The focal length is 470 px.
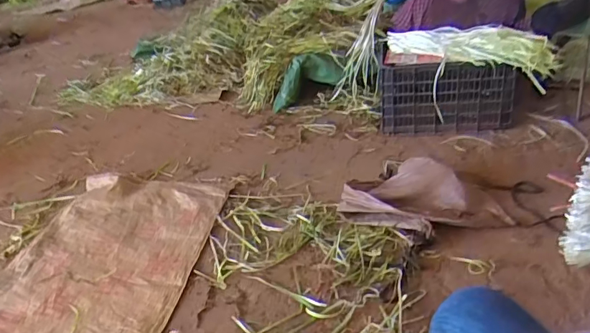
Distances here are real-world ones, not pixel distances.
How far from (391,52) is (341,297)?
3.695 ft

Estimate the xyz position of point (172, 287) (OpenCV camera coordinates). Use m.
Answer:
(-0.307, 0.304, 1.174)

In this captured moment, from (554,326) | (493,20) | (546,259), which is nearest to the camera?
(554,326)

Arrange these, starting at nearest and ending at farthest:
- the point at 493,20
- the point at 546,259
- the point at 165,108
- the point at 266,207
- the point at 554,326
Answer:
1. the point at 554,326
2. the point at 546,259
3. the point at 266,207
4. the point at 493,20
5. the point at 165,108

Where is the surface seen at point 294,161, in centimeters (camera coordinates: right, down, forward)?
(-0.3, -1.9, 171.7)

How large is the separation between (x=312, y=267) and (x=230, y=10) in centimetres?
202.0

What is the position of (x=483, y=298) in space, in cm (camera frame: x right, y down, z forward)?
(20.5, 14.3, 50.7)

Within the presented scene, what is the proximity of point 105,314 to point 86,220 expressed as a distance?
1.442 feet

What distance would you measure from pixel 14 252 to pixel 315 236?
0.88 meters

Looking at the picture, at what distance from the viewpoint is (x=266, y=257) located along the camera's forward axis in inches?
48.77

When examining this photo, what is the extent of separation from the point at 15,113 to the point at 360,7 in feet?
5.94

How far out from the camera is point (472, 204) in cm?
133.1

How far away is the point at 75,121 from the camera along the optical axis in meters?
2.18

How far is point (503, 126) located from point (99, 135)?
1.64 m

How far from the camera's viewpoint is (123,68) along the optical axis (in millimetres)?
2645

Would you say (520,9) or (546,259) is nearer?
(546,259)

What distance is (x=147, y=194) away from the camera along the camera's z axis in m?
1.56

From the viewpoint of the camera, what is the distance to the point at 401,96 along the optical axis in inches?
69.01

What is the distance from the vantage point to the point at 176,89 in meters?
2.30

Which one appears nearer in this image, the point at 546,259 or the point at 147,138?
the point at 546,259

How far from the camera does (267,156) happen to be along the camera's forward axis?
1.76m

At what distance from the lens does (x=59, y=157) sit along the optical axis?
6.190 ft

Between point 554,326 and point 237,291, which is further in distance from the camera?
point 237,291
